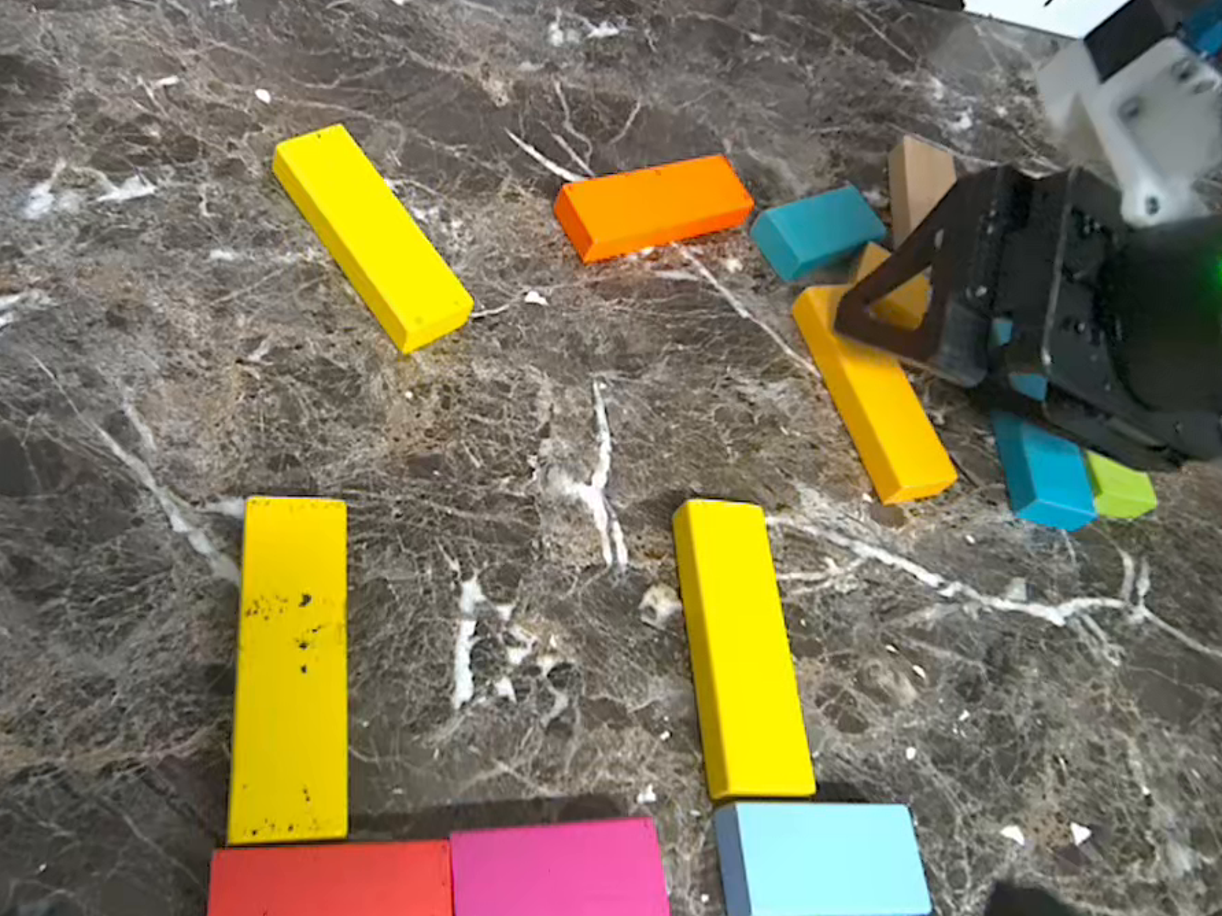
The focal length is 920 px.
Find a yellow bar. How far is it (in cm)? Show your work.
Pixel: (417, 299)
Edge pixels: (299, 137), (444, 335)
Size in the image = √((444 - 299)² + (335 - 137)²) = 245 px
True size ≈ 9.3 cm
Depth = focal length × true size / size in the image = 920 × 9.3 / 245 = 34.9 cm
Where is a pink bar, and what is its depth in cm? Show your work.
Pixel: (562, 887)
Edge pixels: (454, 900), (664, 877)
Size in the image = √((664 - 454)² + (900 - 877)²) = 211 px
True size ≈ 5.9 cm
Depth = focal length × true size / size in the image = 920 × 5.9 / 211 = 25.7 cm
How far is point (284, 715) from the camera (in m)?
0.246
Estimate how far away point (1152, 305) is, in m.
0.283
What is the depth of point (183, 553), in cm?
27.4
